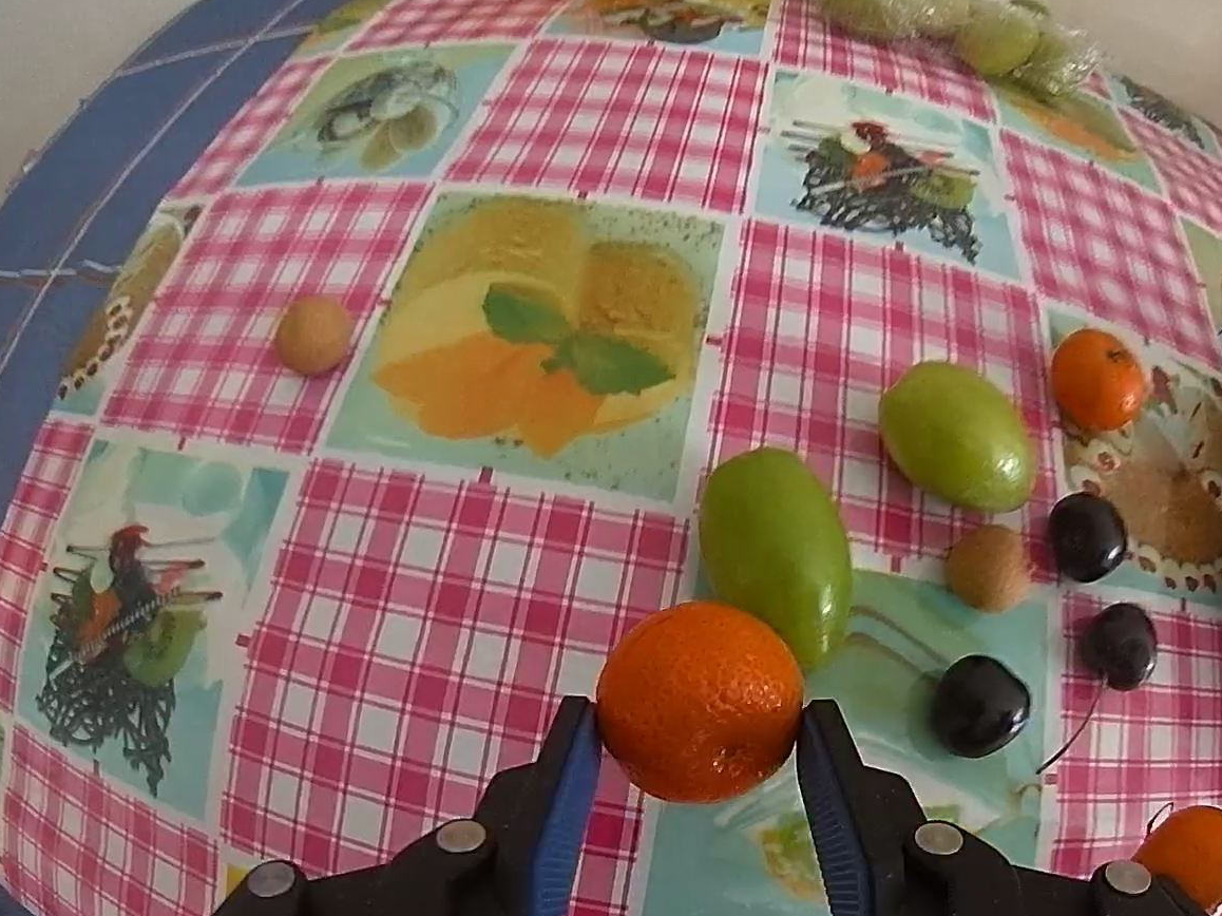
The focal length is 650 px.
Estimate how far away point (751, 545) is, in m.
0.150
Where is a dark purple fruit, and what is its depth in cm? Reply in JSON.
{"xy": [981, 703], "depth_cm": 15.3}
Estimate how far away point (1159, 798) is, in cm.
16.4
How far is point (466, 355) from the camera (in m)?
0.193
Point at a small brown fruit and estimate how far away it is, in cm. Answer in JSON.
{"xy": [987, 569], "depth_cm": 16.4}
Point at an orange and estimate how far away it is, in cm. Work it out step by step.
Position in the image: (700, 693)
Edges: (622, 763), (781, 639)
Apparent size = sqrt((781 - 622)**2 + (763 - 639)**2) = 202 px
Actual size ~ 3.7 cm
Distance from the camera = focal length * actual size / apparent size = 650 * 3.7 / 202 = 11.9 cm
